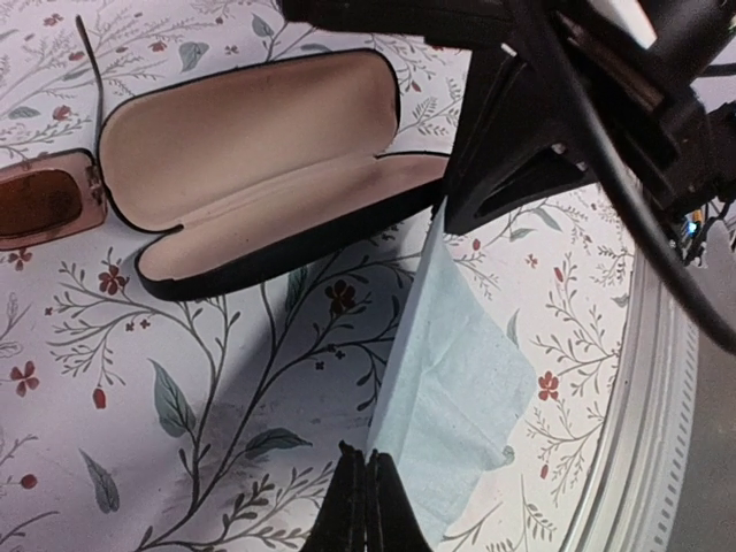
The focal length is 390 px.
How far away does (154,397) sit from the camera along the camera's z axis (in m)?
0.133

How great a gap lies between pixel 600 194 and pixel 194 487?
371 mm

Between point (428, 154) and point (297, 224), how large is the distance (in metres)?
0.105

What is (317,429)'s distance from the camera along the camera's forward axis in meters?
0.152

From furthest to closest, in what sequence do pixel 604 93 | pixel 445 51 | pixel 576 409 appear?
pixel 445 51
pixel 576 409
pixel 604 93

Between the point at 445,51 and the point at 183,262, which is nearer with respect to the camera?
the point at 183,262

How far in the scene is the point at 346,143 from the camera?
0.678ft

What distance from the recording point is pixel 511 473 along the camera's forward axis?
6.84 inches

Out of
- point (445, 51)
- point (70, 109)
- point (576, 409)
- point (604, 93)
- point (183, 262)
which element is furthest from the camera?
point (445, 51)

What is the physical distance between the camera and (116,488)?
0.371ft

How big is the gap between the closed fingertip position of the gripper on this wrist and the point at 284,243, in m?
0.073

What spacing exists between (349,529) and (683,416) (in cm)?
33.9

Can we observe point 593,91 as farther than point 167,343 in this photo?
No

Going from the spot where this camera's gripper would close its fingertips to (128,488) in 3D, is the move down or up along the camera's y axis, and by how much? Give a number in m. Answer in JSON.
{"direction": "down", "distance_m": 0.031}

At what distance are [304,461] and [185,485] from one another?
0.049 meters

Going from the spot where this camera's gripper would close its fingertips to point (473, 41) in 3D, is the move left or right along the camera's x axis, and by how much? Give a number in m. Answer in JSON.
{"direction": "right", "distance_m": 0.024}

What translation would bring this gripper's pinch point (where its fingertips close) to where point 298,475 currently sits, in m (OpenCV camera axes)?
(-0.027, 0.031, 0.048)

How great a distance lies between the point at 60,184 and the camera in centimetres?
12.5

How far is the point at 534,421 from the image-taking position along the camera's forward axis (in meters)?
0.191

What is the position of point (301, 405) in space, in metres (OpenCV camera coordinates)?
(-0.026, 0.056, 0.154)

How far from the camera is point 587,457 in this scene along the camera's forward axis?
0.194m

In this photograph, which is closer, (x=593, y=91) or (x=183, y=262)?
(x=593, y=91)

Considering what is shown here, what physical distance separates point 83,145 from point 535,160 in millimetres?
215

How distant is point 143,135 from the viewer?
0.441 feet

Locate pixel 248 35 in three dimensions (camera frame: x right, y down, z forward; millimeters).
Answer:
(-80, -163, 231)

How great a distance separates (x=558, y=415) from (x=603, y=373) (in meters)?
0.057

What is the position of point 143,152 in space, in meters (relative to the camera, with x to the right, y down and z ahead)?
(-0.090, -0.048, 0.137)
